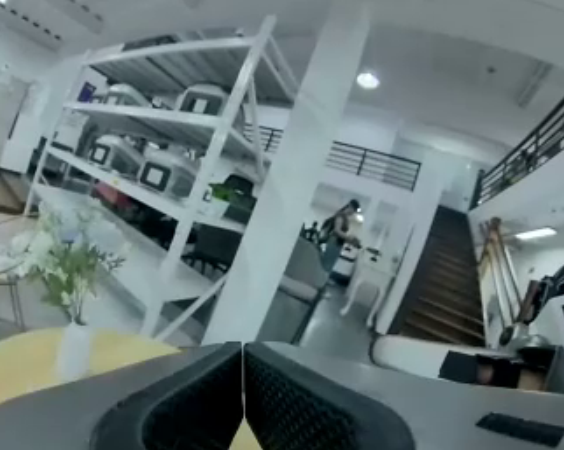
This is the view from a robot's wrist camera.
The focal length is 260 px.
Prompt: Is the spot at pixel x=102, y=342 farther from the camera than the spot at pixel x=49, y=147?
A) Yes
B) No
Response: B)

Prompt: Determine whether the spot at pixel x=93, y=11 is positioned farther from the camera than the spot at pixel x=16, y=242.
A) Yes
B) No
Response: A)

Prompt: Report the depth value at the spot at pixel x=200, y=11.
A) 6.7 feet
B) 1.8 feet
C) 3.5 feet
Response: A)

